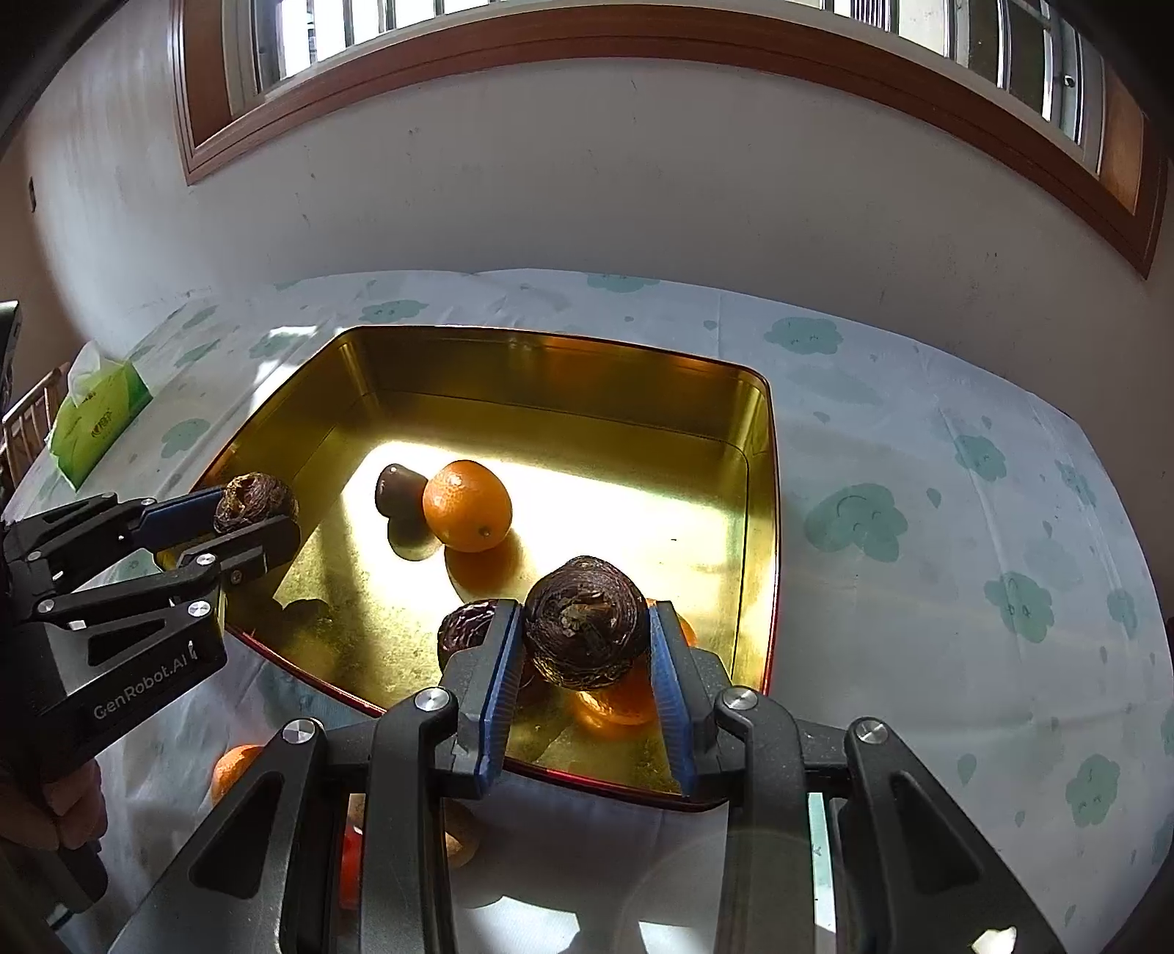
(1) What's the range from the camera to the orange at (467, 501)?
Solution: 16.6 centimeters
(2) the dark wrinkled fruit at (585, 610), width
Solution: 3.3 centimeters
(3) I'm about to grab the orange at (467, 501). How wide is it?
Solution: 3.7 centimeters
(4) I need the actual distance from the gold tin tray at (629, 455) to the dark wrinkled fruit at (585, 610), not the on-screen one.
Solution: 12.6 centimeters
